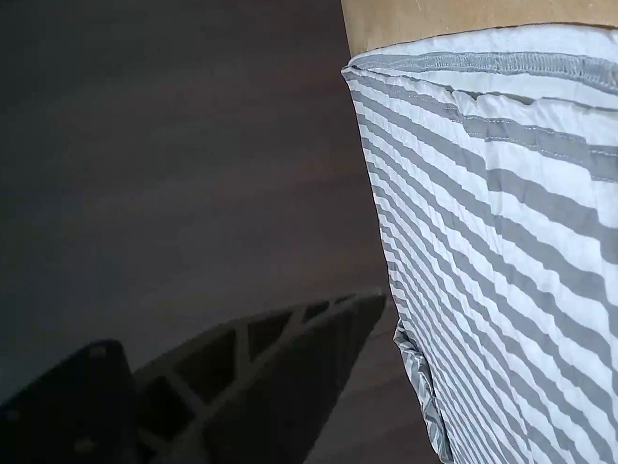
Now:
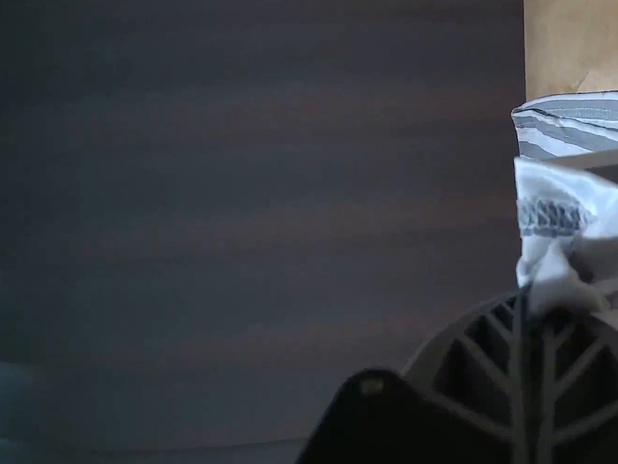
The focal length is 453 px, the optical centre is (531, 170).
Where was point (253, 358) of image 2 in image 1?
[187, 312]
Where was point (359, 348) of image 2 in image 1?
[278, 290]
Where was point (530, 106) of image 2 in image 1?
[350, 63]
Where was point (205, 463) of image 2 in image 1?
hidden
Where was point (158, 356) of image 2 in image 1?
[105, 324]
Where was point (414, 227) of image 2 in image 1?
[308, 179]
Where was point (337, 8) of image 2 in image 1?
out of view
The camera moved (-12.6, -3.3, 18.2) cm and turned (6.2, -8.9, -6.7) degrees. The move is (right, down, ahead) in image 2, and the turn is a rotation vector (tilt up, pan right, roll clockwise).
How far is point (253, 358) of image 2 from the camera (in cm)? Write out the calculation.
In image 1: (187, 312)
Lens distortion: too large to triangulate
Estimated depth ≈ 88.7 cm
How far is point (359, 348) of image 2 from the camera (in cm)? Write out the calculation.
In image 1: (278, 290)
Lens distortion: too large to triangulate
Estimated depth ≈ 96.4 cm
